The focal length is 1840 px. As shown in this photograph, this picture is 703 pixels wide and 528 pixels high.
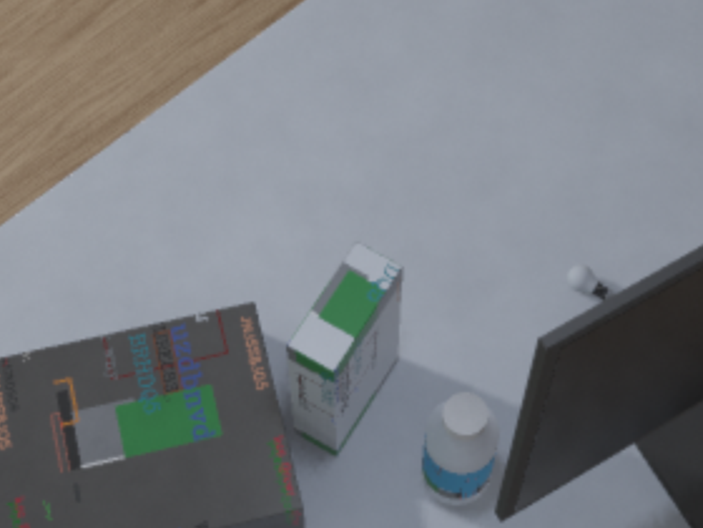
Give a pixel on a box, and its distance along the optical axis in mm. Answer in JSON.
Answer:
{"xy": [129, 451], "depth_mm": 1289}

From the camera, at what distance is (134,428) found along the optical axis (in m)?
1.296

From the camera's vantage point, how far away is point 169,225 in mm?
1423

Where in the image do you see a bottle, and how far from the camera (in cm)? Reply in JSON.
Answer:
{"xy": [460, 448], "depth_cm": 123.9}

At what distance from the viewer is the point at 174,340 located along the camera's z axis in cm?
132.1

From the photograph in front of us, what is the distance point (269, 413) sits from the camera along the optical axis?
1299 millimetres
